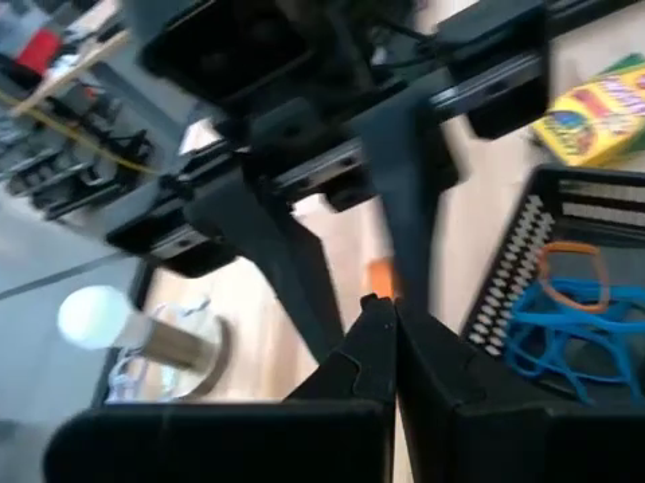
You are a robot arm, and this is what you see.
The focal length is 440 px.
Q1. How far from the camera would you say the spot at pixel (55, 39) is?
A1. 2291 mm

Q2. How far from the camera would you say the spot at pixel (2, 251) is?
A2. 3773 mm

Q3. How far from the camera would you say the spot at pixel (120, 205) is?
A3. 182 mm

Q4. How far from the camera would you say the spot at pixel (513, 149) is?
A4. 386 mm

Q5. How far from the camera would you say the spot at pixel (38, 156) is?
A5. 2678 mm

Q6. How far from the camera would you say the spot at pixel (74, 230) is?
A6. 3206 mm

